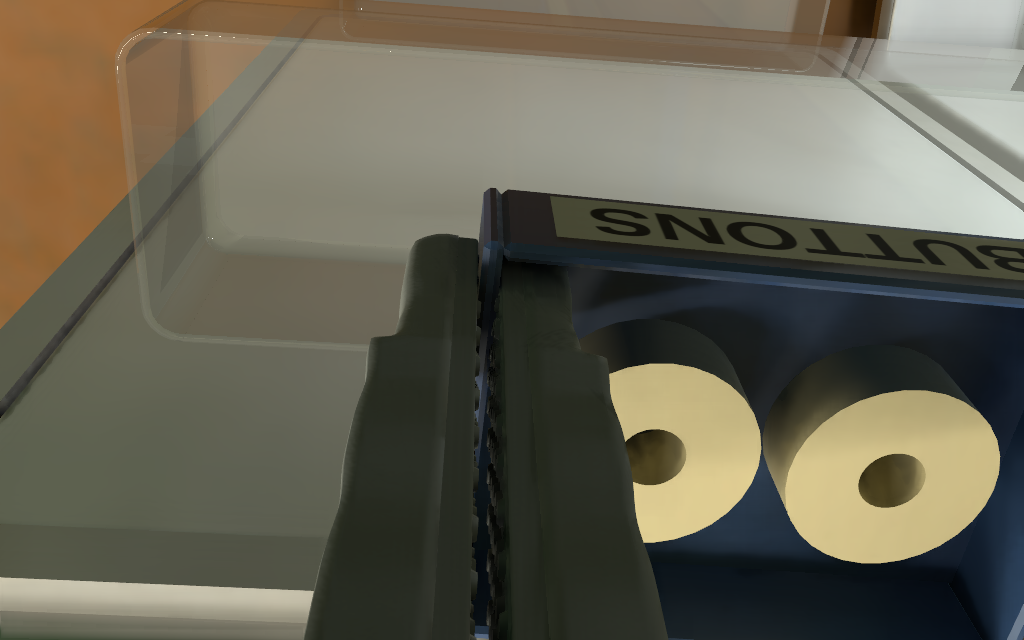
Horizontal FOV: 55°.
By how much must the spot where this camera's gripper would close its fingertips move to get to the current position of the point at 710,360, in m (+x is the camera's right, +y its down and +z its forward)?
(0.039, 0.013, 0.000)

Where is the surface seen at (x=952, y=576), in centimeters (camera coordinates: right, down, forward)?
(9.3, 5.4, 20.6)

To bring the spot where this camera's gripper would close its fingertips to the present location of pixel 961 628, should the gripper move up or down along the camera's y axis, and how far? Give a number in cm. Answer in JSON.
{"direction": "down", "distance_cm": 6.8}

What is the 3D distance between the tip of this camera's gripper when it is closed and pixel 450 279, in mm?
22

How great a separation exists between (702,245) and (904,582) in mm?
101

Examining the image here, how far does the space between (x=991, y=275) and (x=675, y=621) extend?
0.280 ft

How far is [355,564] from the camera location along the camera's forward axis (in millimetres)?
90

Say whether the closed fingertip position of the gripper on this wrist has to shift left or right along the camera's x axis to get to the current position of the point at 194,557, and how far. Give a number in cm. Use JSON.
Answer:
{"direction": "left", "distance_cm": 7.0}

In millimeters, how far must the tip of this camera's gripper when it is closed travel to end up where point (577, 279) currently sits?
17

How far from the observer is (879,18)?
33.24 inches

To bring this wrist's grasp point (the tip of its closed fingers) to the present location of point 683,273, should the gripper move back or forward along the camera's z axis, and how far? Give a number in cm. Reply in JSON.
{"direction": "back", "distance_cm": 2.0}

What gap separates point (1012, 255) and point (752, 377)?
48mm

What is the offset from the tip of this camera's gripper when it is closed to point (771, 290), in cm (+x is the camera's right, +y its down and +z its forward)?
(5.1, 0.1, 0.6)

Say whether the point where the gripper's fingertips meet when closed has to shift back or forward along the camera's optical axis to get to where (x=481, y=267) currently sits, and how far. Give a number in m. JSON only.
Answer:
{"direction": "back", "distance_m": 0.021}

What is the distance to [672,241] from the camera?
5.98 inches

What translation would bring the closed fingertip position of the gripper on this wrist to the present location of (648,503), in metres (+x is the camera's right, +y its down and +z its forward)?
(0.029, 0.039, 0.007)

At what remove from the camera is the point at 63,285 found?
1.134 ft

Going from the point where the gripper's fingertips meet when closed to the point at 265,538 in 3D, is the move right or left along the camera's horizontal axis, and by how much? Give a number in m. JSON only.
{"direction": "left", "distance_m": 0.055}

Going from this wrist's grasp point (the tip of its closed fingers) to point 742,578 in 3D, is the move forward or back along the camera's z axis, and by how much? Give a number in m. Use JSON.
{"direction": "forward", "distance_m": 0.033}

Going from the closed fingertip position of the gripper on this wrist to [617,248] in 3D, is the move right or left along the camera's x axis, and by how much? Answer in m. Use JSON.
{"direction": "right", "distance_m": 0.021}
